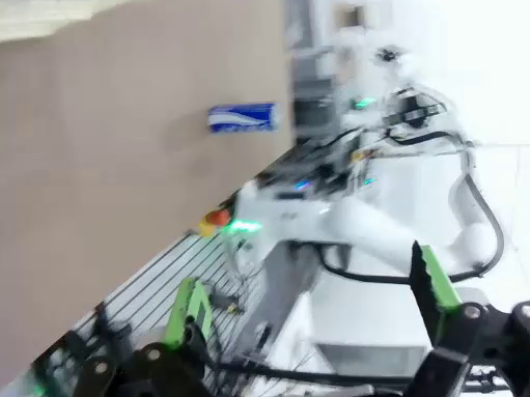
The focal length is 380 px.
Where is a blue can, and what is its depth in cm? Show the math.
Position in the image: (225, 117)
Opposite edges: (208, 119), (276, 116)
Size in pixels = sqrt((276 - 208)^2 + (119 - 116)^2) = 68 px
Actual size ≈ 13.0 cm
Depth = focal length * actual size / size in pixels = 380 * 13.0 / 68 = 72.6 cm
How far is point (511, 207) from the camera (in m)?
3.94
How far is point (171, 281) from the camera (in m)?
0.79
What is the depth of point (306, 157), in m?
2.89
